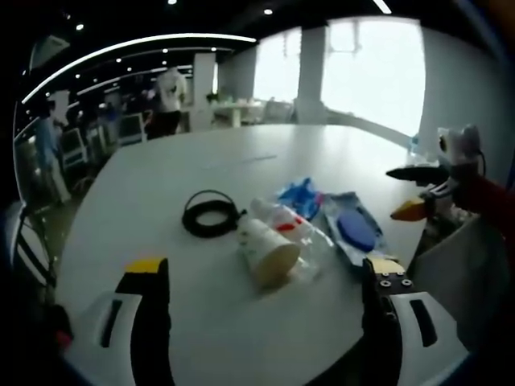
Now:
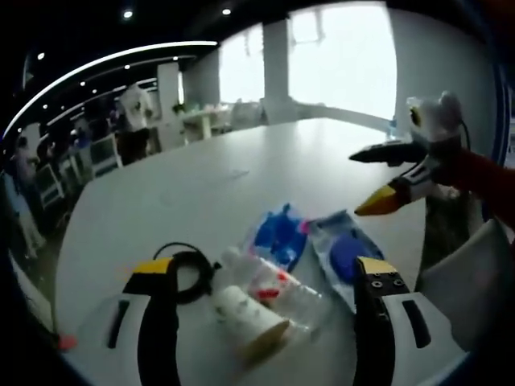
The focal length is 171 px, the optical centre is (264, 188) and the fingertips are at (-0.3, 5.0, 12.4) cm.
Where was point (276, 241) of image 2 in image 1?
[295, 203]
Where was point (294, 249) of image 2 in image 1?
[309, 210]
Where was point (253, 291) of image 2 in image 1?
[273, 225]
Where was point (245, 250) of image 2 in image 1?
[270, 201]
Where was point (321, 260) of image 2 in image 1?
[330, 221]
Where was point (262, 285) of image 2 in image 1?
[281, 221]
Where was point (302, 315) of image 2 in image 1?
[309, 254]
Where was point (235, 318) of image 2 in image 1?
[257, 236]
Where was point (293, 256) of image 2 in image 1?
[307, 215]
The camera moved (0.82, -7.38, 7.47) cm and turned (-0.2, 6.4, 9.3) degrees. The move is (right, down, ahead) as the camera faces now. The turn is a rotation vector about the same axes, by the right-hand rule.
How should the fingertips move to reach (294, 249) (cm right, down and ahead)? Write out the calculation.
Same point in image 1: (309, 210)
Lens distortion: too large to triangulate
Estimated depth ~ 28.3 cm
Right of the camera ~ 5.2 cm
Down from the camera ~ 10.6 cm
From the fingertips = (right, down, depth) - fingertips = (5.2, 10.6, 28.3) - (-0.3, 5.0, 12.4) = (5.5, 5.6, 15.9) cm
Is that point where the fingertips would close? no
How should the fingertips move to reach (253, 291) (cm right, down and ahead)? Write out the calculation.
Same point in image 1: (273, 225)
Lens distortion: too large to triangulate
Estimated depth ~ 18.5 cm
Right of the camera ~ -1.3 cm
Down from the camera ~ 12.8 cm
From the fingertips = (right, down, depth) - fingertips = (-1.3, 12.8, 18.5) - (-0.3, 5.0, 12.4) = (-1.0, 7.8, 6.1) cm
Is that point where the fingertips would close? no
